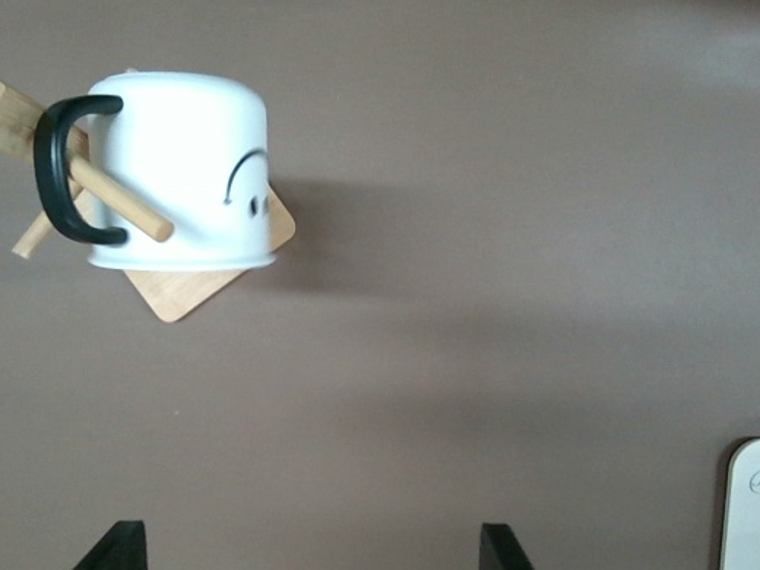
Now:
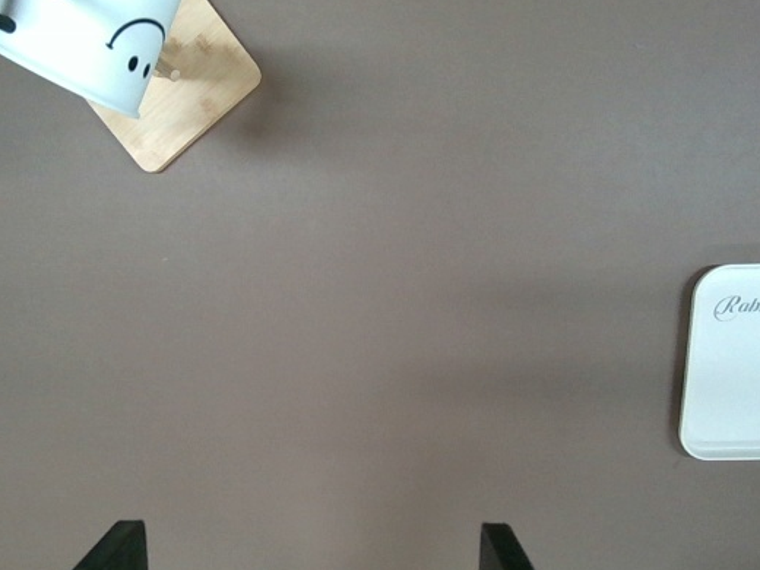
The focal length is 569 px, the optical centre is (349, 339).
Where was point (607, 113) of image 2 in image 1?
[646, 283]
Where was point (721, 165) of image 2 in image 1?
[754, 339]
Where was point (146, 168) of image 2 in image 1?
[164, 318]
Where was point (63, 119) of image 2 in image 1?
[75, 258]
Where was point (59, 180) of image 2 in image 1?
[63, 322]
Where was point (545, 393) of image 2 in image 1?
[579, 564]
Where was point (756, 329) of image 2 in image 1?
out of view
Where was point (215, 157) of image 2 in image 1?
[241, 307]
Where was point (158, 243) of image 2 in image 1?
[170, 394]
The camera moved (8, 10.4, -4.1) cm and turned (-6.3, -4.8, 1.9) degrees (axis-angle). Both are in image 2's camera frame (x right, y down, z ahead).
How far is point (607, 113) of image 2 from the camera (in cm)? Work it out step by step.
Same point in image 1: (646, 283)
Lens distortion: small
Corrected for the turn = (646, 283) rotated by (6.3, 4.8, -1.9) degrees = (713, 203)
Parallax in x = 713 - 607 = 106 px
Pixels from centre = 713 - 349 = 364 px
Depth = (focal length * move right - pixels from centre * move ahead) / parallax = (569 * 8 - 364 * (-4.1)) / 106 = (4552 - (-1492.4)) / 106 = 6044.4 / 106 = 57.0 cm
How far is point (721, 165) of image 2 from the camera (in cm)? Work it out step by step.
Same point in image 1: (754, 339)
Lens distortion: small
Corrected for the turn = (754, 339) rotated by (6.3, 4.8, -1.9) degrees = (833, 259)
Parallax in x = 833 - 721 = 112 px
Pixels from centre = 833 - 349 = 484 px
Depth = (focal length * move right - pixels from centre * move ahead) / parallax = (569 * 8 - 484 * (-4.1)) / 112 = (4552 - (-1984.4)) / 112 = 6536.4 / 112 = 58.4 cm
